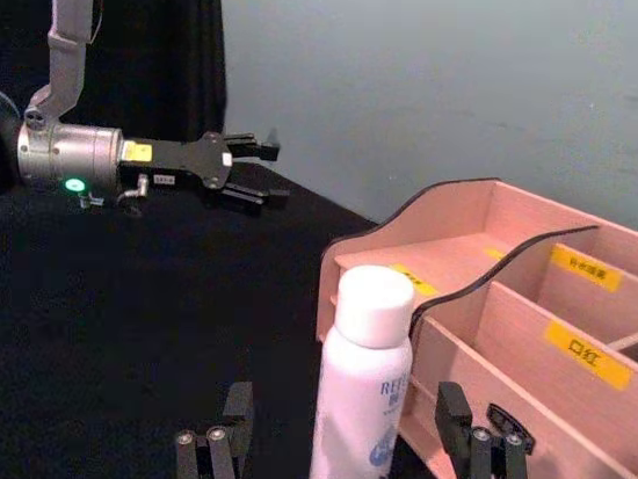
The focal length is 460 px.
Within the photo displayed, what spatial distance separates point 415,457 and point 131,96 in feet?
3.027

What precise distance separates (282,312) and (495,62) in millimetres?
351

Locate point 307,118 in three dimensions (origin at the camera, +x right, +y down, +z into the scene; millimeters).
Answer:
(-19, -209, 797)

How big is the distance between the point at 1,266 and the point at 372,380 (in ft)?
1.499

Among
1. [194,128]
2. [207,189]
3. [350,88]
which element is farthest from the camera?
[194,128]

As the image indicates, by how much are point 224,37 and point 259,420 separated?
2.891 feet

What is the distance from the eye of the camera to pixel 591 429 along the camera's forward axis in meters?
0.254

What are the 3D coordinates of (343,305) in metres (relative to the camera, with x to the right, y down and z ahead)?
(0.011, 0.030, 0.205)

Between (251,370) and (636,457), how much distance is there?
0.258m

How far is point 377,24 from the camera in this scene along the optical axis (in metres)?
0.627

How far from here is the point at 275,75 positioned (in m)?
0.854

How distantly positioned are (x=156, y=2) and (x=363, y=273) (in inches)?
36.34

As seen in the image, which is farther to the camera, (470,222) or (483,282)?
(470,222)

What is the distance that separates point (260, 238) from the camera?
1.997ft

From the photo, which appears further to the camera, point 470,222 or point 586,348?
point 470,222

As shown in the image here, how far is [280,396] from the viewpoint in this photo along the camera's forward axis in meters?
0.342

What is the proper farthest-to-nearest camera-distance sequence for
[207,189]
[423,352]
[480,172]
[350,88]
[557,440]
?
1. [350,88]
2. [480,172]
3. [207,189]
4. [423,352]
5. [557,440]

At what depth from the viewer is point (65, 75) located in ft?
1.106

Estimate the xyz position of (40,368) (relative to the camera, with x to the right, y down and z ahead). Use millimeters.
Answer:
(-213, 99, 346)

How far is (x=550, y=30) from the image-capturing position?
0.441 metres

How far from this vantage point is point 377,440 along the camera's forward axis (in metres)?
0.221

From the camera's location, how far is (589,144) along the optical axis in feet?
1.405

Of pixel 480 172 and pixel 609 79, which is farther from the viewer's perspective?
pixel 480 172
